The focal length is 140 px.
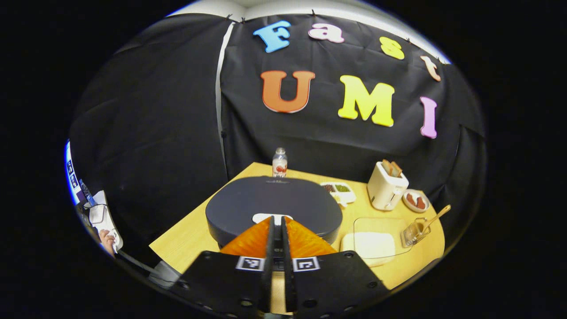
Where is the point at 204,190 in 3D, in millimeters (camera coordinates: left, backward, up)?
(568, -893, -241)

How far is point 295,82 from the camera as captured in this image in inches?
27.77

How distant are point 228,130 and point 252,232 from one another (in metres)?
0.925

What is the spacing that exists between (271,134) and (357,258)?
0.844 metres

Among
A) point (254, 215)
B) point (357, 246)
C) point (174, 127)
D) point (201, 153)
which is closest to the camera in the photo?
point (254, 215)

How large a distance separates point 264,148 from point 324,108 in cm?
46.1

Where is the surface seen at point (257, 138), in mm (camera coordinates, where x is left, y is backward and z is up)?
(164, -878, 165)

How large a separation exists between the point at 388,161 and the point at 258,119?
867 mm

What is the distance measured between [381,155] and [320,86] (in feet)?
1.915

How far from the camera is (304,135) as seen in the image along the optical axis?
809mm

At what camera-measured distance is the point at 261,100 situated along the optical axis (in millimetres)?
785

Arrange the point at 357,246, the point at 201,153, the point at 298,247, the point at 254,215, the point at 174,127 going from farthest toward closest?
the point at 201,153 → the point at 174,127 → the point at 357,246 → the point at 254,215 → the point at 298,247

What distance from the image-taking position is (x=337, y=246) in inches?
12.82

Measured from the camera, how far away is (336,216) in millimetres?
200

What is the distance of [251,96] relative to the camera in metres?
0.783

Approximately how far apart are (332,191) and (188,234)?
60.0 cm

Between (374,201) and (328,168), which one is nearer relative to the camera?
(374,201)

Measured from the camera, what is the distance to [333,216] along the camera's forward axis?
7.81 inches

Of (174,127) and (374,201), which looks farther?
(174,127)

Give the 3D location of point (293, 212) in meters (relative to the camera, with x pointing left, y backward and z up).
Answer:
(-0.016, -0.206, -0.091)

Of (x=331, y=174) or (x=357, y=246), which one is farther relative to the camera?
(x=331, y=174)

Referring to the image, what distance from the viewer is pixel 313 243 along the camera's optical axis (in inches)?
3.59

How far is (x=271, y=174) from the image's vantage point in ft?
2.498
